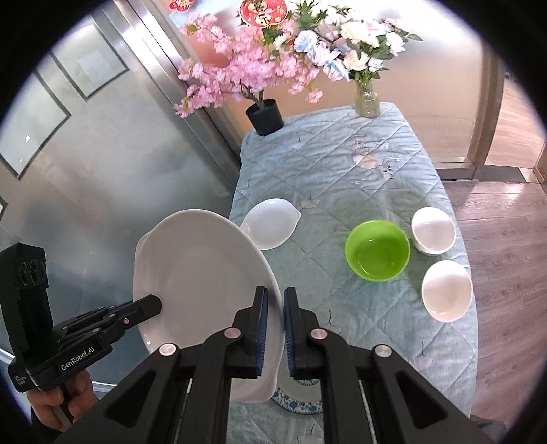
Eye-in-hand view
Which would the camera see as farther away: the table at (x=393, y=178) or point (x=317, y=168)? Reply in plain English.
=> Point (x=317, y=168) is more distant.
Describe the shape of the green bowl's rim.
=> The green bowl's rim is round.
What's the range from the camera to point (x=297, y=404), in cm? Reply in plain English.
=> The depth is 29.0 centimetres.
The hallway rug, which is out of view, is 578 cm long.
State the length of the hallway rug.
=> 578 cm
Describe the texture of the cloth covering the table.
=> The cloth has a quilted texture.
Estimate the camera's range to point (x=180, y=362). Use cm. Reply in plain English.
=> The camera is 6.1 centimetres from point (x=180, y=362).
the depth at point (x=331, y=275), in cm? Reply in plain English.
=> Approximately 40.2 centimetres.
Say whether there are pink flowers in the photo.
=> Yes, there are pink flowers in a dark pot at the far end of the table.
